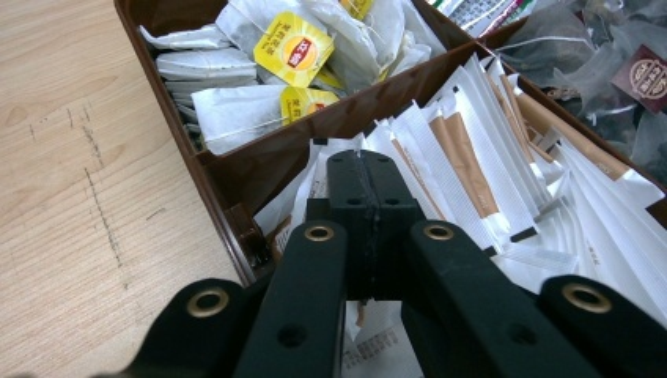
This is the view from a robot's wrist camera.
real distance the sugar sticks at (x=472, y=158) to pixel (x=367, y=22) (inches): 3.4
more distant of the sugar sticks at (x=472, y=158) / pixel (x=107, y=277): pixel (x=107, y=277)
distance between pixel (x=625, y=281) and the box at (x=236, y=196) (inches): 5.0
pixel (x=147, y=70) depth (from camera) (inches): 5.0
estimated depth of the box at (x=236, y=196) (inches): 5.3
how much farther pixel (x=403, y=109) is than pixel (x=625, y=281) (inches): 1.9
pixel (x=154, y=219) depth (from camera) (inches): 6.4
